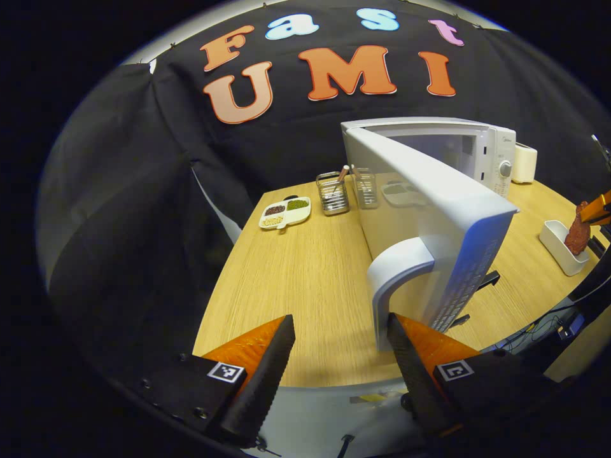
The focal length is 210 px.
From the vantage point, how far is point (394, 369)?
6.93 inches

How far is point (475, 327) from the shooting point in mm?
171

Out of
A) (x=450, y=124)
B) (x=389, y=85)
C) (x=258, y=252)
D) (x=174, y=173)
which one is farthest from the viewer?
(x=174, y=173)

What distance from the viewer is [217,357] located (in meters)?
0.080

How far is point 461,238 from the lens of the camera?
0.065m

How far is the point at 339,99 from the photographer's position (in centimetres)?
62.2

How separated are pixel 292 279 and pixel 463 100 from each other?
1027 mm

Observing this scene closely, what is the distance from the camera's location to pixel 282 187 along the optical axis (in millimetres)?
923

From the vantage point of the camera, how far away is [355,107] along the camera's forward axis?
0.634 metres

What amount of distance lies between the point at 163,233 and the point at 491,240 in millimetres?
881

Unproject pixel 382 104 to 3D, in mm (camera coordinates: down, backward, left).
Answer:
(-554, -609, -272)

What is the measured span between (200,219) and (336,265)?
2.513ft

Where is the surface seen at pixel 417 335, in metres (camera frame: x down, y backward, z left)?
(0.072, -0.091, -0.063)

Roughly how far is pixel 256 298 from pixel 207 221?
0.726 meters

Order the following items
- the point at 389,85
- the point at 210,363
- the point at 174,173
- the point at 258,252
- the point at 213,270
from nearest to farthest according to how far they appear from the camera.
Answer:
the point at 210,363, the point at 258,252, the point at 389,85, the point at 174,173, the point at 213,270

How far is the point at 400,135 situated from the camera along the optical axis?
0.313 meters

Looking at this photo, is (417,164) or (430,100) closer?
(417,164)

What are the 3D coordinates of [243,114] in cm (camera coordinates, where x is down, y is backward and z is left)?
(-53.4, -69.2, 27.7)

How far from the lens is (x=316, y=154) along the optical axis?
0.795 meters

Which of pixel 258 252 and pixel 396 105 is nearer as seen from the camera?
pixel 258 252

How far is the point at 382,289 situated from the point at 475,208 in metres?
0.069

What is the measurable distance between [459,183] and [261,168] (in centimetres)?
88.6
